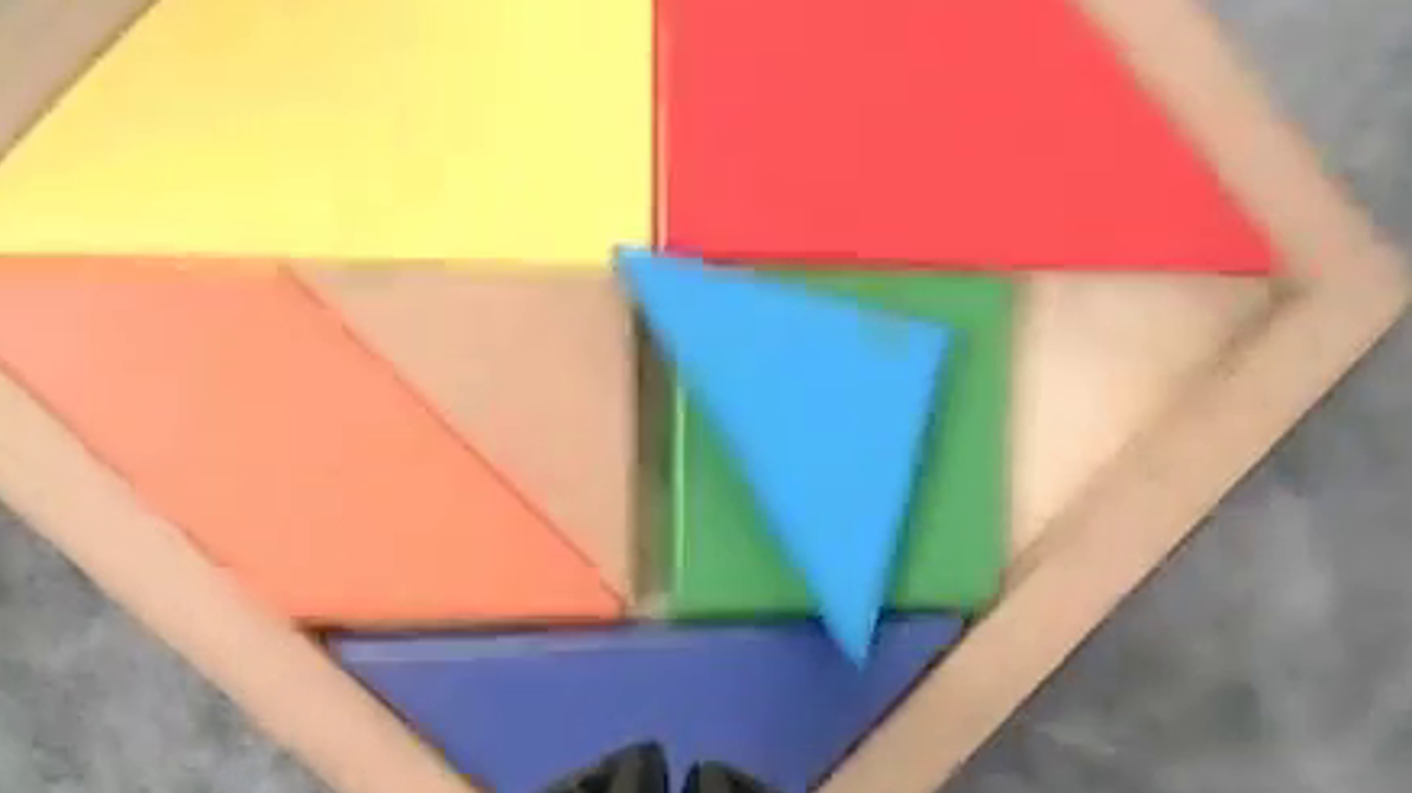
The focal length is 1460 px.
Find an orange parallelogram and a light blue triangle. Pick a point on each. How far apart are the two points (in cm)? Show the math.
Orange parallelogram: at (256, 423), depth ≈ 14.9 cm
Light blue triangle: at (804, 423), depth ≈ 15.7 cm
Gap across the image ≈ 5.6 cm
Depth gap = 15.7 − 14.9 = 0.8 cm
Distance = √(gap across the image² + depth gap²) = √(5.6² + 0.8²) = 5.7 cm
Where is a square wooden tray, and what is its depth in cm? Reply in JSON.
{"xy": [1175, 491], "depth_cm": 16.9}
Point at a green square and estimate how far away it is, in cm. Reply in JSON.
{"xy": [962, 543], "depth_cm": 16.5}
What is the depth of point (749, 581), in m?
0.160
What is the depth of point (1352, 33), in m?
0.170
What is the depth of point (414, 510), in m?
0.153
